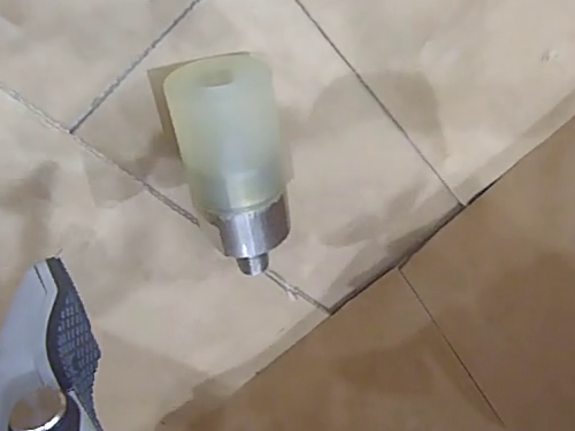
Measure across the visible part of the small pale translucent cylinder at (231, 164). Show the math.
Physical size ≈ 2.6 cm
Opposite edges: (185, 177), (287, 150)
Apparent size = √((287 − 185)² + (177 − 150)²) = 106 px
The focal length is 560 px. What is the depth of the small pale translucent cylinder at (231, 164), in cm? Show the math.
Depth = focal length × physical size / apparent size = 560 × 2.6 / 106 = 13.7 cm
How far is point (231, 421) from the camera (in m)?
0.20
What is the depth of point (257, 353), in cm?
20.3
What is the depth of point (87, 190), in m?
0.14
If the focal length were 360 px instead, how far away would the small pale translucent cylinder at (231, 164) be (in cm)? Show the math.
Depth = focal length × physical size / apparent size = 360 × 2.6 / 106 = 8.8 cm
